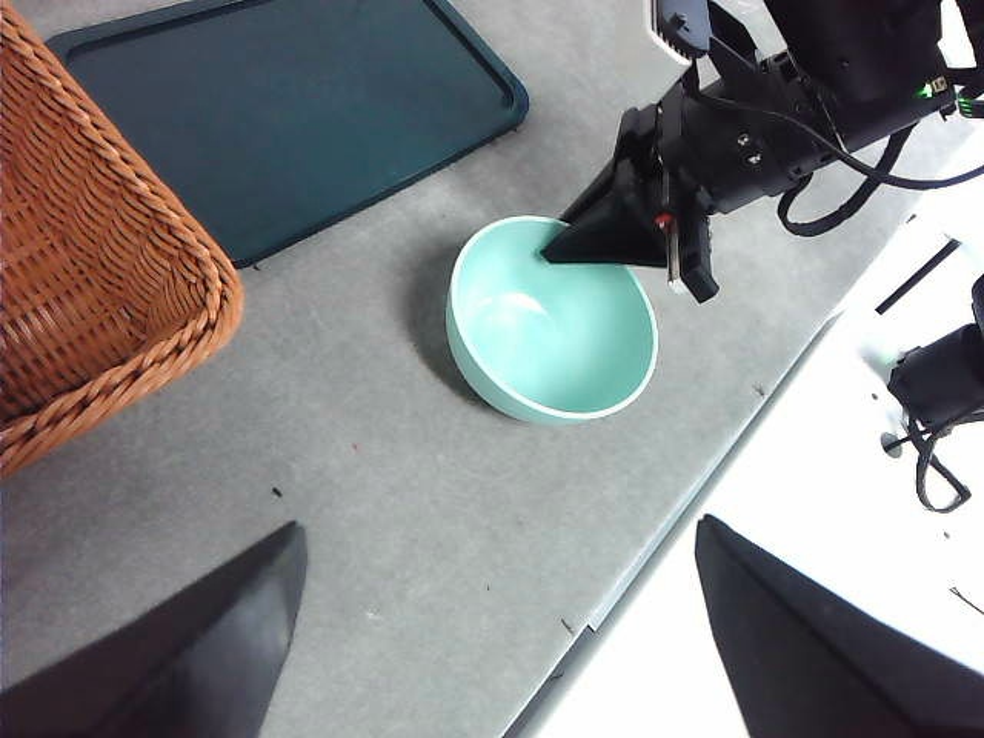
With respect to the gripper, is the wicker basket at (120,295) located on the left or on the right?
I'd say left.
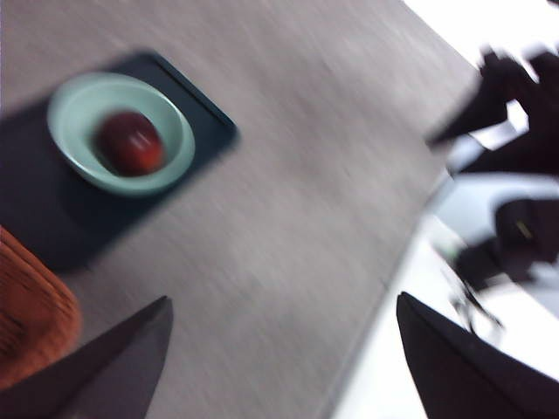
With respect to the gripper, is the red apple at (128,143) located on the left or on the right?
I'd say left.
